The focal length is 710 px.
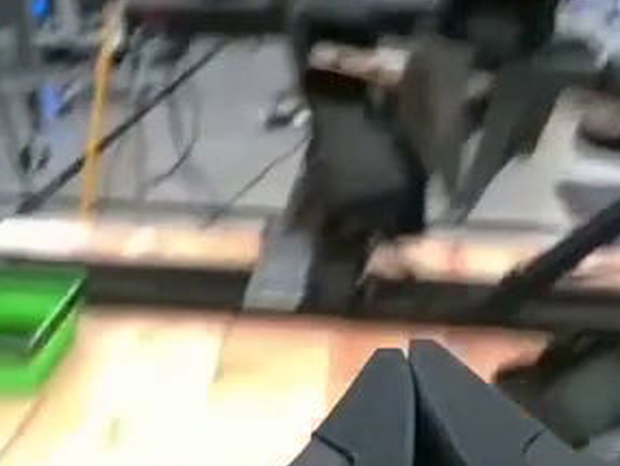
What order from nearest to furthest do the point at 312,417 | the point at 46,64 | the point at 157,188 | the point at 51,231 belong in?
1. the point at 312,417
2. the point at 51,231
3. the point at 157,188
4. the point at 46,64

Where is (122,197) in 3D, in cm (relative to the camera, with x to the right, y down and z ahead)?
(-73.8, -13.9, 282.7)

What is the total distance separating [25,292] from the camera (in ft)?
2.096

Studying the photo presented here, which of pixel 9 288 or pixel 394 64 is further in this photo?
pixel 9 288

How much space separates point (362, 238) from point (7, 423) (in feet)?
1.087

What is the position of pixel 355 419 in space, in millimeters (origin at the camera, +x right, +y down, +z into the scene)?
(5, 21, 78)

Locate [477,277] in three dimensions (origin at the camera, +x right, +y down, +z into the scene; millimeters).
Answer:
(170, 45, 706)

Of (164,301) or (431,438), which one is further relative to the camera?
(164,301)

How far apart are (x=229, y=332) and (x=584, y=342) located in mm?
323

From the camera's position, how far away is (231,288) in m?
0.699

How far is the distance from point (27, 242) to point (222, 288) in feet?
0.824

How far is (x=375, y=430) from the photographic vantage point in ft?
0.246

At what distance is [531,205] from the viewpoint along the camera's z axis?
2873mm

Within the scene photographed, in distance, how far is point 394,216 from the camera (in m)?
0.612

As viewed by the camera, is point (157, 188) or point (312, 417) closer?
point (312, 417)

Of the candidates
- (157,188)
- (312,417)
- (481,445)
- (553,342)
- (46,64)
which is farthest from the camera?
(46,64)

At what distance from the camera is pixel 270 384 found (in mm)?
579

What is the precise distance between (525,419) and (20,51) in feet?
12.250

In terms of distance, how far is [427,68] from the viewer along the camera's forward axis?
331 millimetres

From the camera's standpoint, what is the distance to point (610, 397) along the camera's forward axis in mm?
549

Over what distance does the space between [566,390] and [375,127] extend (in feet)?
0.880

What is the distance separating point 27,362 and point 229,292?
0.667ft

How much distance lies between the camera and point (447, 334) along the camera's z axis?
25.55 inches
